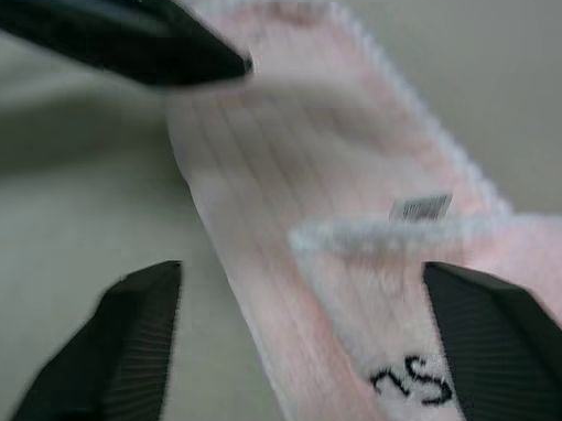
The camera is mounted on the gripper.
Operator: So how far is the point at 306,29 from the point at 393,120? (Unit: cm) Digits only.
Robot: 7.8
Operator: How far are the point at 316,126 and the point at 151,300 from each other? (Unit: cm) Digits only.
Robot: 16.6
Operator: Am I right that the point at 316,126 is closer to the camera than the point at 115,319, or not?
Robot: nope
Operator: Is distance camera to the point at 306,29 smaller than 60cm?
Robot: yep
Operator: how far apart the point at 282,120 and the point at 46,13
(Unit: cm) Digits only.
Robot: 12.8
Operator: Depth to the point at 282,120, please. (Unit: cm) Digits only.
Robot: 22.9
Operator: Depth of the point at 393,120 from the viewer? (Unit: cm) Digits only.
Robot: 23.2
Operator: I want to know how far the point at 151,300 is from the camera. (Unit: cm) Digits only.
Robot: 7.8
